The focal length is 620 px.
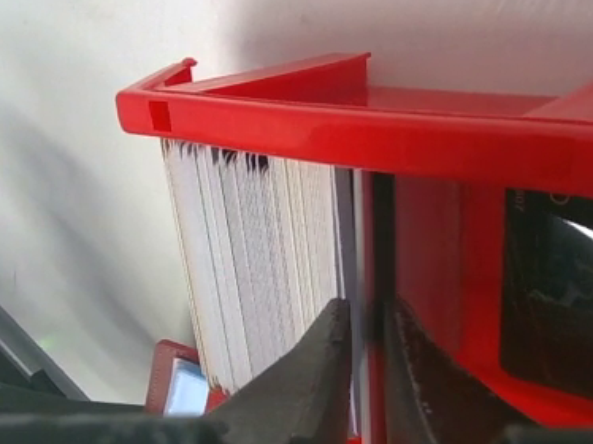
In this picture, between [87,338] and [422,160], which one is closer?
[422,160]

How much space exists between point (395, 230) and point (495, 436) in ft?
0.28

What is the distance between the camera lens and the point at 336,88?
7.33 inches

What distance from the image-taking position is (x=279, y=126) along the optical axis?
127 mm

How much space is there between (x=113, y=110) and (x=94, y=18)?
0.04 metres

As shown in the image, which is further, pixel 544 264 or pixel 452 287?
pixel 452 287

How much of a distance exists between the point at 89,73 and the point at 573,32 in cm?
22.2

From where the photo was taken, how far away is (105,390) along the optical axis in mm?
411

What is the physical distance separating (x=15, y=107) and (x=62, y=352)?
16.9 centimetres

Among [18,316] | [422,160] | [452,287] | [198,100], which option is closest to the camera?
[422,160]

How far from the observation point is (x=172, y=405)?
0.29 metres

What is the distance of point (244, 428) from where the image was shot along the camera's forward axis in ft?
0.24

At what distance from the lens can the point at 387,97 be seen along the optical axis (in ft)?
0.60

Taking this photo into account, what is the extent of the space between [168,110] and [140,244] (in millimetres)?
182

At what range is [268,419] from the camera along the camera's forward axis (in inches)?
3.05

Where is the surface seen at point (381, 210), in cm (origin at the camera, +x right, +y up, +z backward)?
(2.0, 0.3, -14.3)

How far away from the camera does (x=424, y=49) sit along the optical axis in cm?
18.0

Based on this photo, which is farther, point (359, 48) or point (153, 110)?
point (359, 48)

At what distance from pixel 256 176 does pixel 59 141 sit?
22.0 cm

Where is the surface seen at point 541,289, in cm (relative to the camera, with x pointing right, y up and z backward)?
(7.1, -1.9, -17.2)

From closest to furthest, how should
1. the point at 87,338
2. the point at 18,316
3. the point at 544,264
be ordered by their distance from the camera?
1. the point at 544,264
2. the point at 87,338
3. the point at 18,316

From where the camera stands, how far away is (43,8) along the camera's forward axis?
0.31 m

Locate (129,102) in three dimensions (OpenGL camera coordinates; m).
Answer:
(-0.041, 0.030, -0.161)
